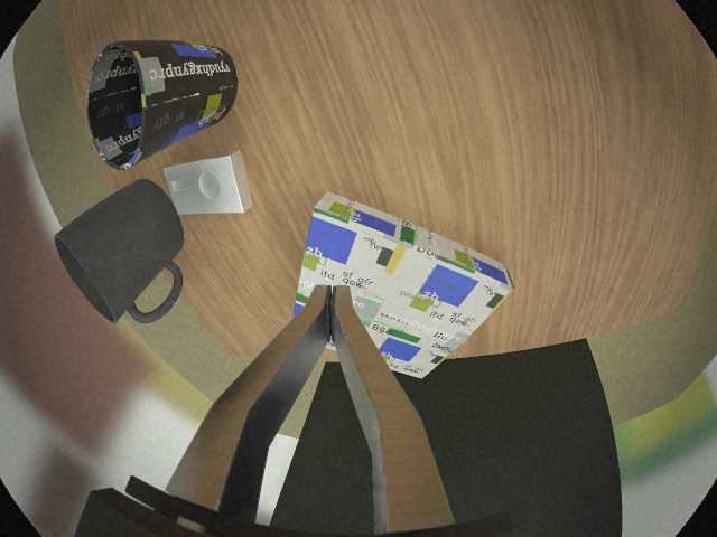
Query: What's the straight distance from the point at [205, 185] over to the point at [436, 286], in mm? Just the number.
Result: 180
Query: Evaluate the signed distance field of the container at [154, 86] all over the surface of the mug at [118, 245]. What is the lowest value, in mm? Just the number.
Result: 76
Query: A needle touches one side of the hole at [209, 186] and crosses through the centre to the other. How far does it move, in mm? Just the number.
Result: 22
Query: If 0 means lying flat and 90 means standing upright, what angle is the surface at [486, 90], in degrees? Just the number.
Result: 0
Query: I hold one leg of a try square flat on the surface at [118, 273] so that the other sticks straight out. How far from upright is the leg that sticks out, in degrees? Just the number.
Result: 90
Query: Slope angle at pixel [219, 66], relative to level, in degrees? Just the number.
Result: 84
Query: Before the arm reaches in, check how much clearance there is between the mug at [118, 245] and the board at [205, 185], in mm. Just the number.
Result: 18
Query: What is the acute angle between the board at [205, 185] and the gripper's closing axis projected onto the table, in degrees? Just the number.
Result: 4
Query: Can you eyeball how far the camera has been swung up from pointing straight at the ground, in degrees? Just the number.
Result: 40
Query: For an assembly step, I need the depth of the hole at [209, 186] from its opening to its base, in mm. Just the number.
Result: 3
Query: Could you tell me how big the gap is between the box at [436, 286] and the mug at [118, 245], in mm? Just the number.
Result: 117
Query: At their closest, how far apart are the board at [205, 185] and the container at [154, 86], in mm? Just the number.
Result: 21
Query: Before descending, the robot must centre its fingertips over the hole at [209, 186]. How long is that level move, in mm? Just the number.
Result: 117
